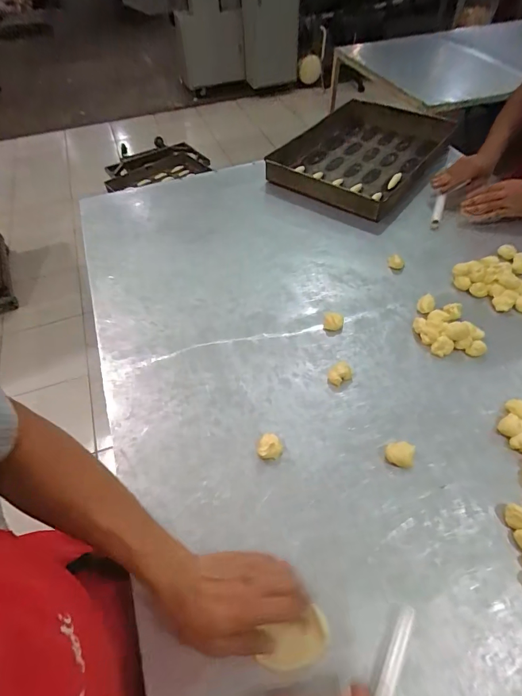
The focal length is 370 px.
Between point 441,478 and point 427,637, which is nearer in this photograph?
point 427,637

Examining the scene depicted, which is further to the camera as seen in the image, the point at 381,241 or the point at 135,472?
the point at 381,241

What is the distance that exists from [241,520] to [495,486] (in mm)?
362

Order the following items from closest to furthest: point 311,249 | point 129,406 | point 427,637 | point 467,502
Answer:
point 427,637
point 467,502
point 129,406
point 311,249

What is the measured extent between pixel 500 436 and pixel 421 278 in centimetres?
36.2

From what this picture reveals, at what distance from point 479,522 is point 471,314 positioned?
39.3 centimetres

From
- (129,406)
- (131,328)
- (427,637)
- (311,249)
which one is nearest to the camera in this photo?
(427,637)

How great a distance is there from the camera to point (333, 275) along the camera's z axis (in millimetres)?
808

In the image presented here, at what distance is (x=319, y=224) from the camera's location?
36.60 inches

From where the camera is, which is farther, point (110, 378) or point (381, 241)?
point (381, 241)

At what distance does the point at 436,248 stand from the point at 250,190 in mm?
519

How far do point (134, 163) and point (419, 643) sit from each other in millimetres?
2523

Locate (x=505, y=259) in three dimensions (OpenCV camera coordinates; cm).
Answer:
(52.1, -18.8, 79.3)

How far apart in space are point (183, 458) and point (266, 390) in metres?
0.175

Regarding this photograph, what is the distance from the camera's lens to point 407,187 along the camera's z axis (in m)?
0.976

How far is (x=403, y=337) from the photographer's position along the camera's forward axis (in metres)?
0.698

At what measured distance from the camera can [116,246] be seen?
2.895 feet

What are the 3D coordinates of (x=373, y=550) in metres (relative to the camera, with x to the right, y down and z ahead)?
(0.148, 0.266, 0.489)

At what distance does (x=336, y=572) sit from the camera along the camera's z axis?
0.475 meters

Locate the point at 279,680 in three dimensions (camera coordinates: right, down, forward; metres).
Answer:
(0.020, 0.370, 0.415)

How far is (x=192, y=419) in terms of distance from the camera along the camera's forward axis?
2.015 feet

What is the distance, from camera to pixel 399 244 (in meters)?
0.866

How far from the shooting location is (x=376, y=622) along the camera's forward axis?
1.437ft
